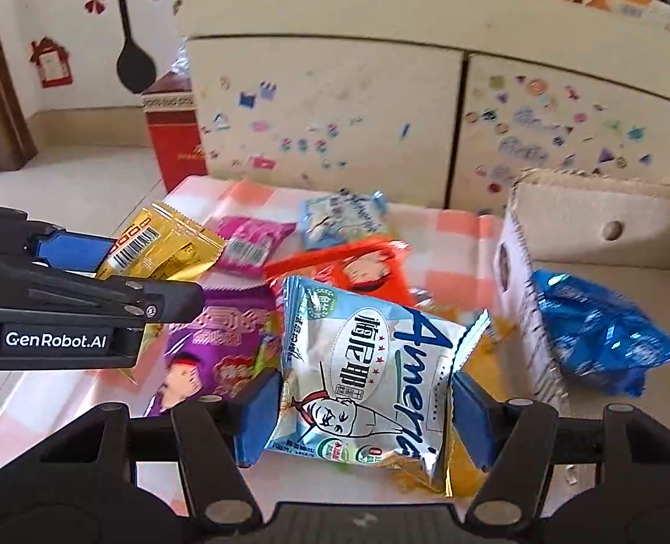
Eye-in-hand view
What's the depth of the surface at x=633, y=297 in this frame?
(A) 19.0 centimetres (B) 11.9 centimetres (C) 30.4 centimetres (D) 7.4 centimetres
C
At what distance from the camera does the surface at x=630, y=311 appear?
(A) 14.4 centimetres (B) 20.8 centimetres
B
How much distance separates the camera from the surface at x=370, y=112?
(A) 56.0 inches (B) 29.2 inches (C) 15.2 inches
C
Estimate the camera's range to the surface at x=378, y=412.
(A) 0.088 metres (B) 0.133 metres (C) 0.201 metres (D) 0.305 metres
B
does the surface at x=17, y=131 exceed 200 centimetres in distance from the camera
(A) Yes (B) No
B
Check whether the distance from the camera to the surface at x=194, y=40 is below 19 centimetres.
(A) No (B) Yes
A
